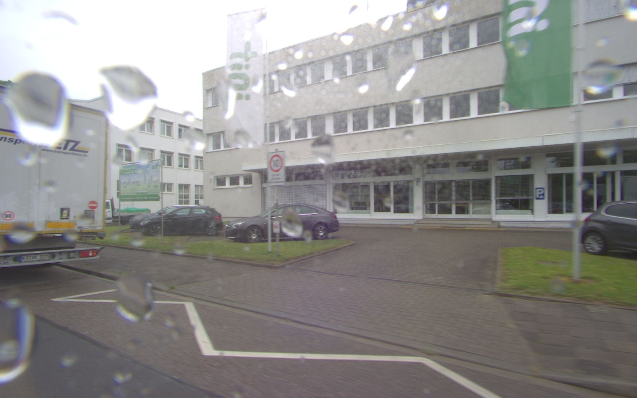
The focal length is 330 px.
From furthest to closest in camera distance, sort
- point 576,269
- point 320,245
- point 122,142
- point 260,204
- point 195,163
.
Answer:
point 195,163
point 122,142
point 260,204
point 320,245
point 576,269

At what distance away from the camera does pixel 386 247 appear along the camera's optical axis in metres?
11.0

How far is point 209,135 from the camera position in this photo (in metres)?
28.2

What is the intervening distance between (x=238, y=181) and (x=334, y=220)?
15939mm

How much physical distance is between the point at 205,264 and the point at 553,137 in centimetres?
1525

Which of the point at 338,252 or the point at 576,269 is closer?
the point at 576,269

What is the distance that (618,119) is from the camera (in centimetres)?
1471

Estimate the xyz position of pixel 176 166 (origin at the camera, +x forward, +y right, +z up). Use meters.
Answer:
(40.96, -17.92, 4.66)

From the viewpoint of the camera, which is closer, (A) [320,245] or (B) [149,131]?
(A) [320,245]

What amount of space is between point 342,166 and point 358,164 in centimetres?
155

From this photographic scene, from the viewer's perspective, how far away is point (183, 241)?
13.4 meters

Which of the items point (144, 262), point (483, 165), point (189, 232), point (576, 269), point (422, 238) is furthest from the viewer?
point (483, 165)

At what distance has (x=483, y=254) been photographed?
9556 mm

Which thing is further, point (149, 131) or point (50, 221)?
point (149, 131)

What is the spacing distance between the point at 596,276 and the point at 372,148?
15.3 m

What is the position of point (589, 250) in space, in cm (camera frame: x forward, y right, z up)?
(900, 749, -122)

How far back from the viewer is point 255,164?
75.0ft

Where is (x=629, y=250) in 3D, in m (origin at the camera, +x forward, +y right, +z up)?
(8.05, 7.66, -1.07)

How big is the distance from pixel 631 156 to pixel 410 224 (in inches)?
480

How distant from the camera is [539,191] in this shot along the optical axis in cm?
1634

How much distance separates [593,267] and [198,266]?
9.01 metres

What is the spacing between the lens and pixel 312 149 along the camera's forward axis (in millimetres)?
22720

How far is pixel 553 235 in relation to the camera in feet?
45.2
